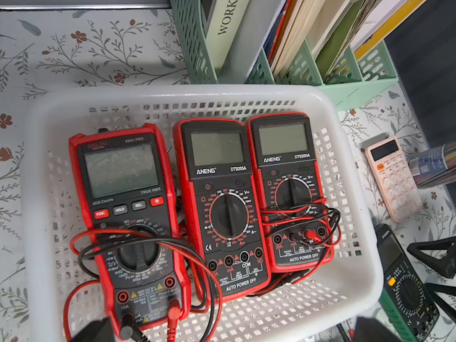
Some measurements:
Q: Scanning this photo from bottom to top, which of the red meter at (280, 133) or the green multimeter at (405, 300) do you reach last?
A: The red meter.
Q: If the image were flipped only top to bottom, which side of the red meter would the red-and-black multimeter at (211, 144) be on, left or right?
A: Left.
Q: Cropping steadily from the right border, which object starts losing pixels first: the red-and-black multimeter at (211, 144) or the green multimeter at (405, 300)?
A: The green multimeter.
